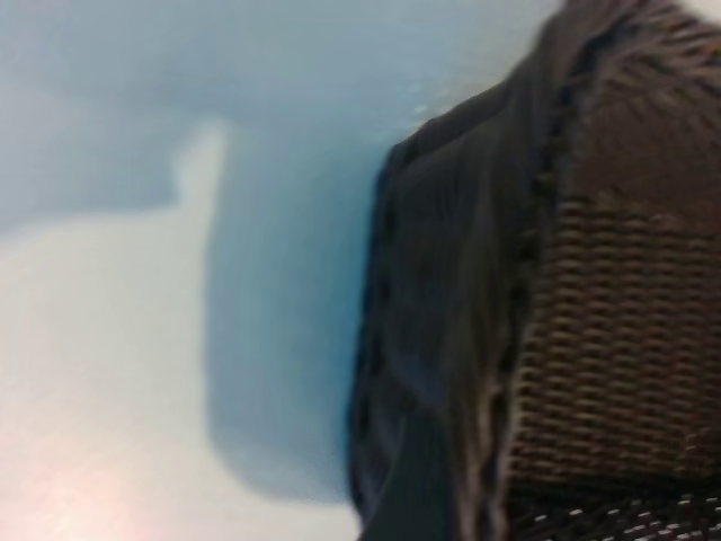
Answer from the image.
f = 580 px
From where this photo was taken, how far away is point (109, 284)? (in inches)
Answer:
6.9
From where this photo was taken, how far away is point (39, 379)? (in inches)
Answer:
6.7
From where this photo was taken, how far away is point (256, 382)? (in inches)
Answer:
7.9
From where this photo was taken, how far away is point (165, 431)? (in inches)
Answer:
7.4
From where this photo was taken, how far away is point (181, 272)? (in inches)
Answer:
7.3
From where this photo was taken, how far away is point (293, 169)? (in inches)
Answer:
7.7
